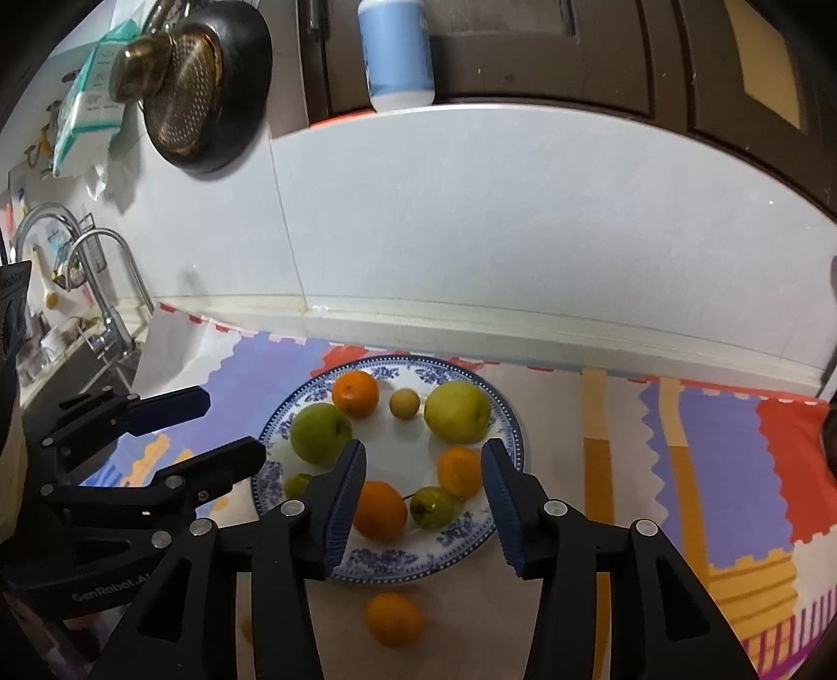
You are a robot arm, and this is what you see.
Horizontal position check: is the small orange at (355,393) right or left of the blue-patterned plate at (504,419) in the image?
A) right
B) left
B

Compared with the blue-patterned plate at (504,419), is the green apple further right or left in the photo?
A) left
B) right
A

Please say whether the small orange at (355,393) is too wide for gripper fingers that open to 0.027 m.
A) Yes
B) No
A

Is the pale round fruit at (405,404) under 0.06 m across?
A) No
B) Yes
B

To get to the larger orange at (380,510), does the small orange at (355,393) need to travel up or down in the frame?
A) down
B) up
A

